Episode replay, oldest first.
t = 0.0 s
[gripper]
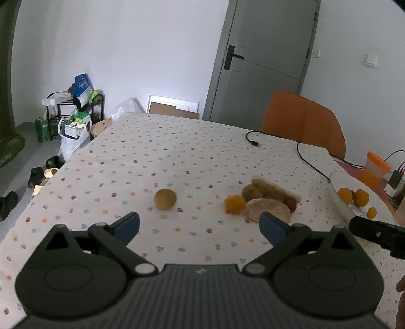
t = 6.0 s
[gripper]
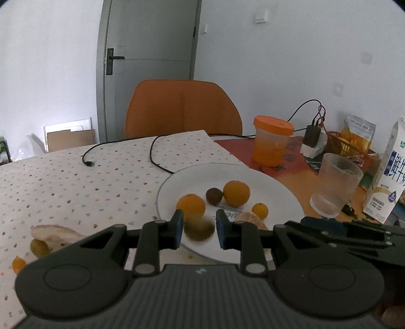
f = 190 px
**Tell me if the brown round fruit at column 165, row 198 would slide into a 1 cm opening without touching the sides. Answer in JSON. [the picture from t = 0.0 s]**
{"value": false}

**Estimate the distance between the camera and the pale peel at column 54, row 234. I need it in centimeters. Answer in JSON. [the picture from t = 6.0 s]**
{"value_cm": 16.2}

